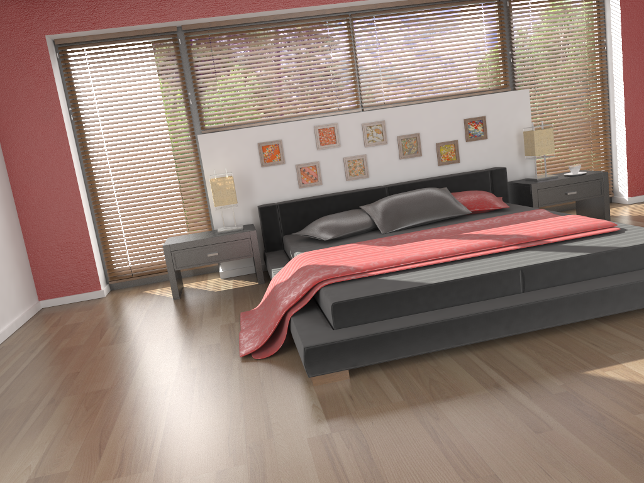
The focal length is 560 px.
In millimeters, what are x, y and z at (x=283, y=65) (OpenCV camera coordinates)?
(-327, -1512, 4796)

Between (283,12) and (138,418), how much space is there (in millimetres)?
3566

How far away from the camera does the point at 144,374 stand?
2814mm

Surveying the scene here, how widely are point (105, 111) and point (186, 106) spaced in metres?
0.65

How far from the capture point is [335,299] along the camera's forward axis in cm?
254

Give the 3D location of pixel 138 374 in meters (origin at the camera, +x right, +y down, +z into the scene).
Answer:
(-0.93, 0.67, 2.83)

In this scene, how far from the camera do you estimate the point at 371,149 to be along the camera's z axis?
4.75 m

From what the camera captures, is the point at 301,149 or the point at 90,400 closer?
the point at 90,400

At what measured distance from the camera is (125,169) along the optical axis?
4692 mm

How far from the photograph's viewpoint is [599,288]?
255 cm

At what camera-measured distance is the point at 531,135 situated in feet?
15.4

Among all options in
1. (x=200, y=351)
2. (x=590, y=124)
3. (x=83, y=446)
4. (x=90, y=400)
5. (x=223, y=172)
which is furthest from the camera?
(x=590, y=124)

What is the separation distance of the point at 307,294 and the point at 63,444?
4.14 feet

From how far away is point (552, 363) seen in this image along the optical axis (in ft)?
7.52

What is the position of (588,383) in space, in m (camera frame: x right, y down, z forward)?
(1.00, 0.53, 2.09)

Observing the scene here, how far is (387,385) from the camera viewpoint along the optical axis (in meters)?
2.31

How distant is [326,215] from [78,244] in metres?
2.04

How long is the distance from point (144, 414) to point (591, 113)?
16.0 ft

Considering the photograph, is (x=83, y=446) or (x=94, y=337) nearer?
(x=83, y=446)

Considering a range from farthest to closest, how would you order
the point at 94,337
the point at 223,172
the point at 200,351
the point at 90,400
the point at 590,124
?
1. the point at 590,124
2. the point at 223,172
3. the point at 94,337
4. the point at 200,351
5. the point at 90,400

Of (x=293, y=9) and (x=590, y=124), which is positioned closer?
(x=293, y=9)

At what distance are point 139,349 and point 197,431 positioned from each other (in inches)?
47.2

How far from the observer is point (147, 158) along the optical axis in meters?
4.77
